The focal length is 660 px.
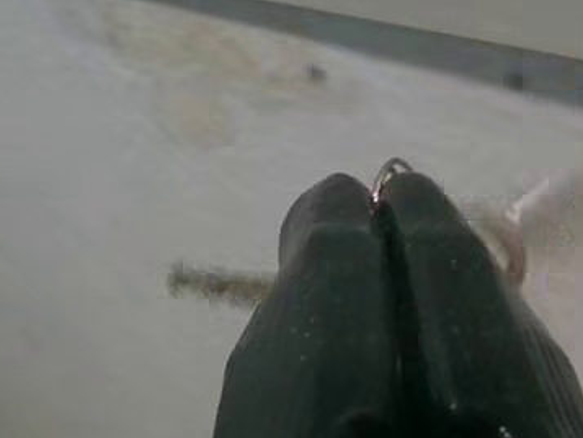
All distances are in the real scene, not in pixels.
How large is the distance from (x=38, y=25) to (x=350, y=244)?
0.194m

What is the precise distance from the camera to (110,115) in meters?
0.227

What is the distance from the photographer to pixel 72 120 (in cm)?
24.4

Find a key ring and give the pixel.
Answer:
[392,170]

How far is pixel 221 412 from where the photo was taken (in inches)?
2.47

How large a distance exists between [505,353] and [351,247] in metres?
0.019

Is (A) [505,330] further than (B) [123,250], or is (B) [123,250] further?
(B) [123,250]

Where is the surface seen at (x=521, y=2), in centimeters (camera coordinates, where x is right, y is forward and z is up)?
(4.4, 12.0, 4.1)

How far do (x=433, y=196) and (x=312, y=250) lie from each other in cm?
2.5

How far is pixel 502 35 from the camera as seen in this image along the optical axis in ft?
0.417

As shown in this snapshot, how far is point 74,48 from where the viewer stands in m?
0.221

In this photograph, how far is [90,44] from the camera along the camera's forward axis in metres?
0.215

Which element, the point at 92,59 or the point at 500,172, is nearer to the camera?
the point at 500,172

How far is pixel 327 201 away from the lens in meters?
0.086

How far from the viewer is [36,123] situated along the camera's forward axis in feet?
0.857

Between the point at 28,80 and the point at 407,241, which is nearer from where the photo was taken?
the point at 407,241

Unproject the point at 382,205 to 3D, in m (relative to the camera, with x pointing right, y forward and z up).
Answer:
(0.012, 0.086, 0.002)
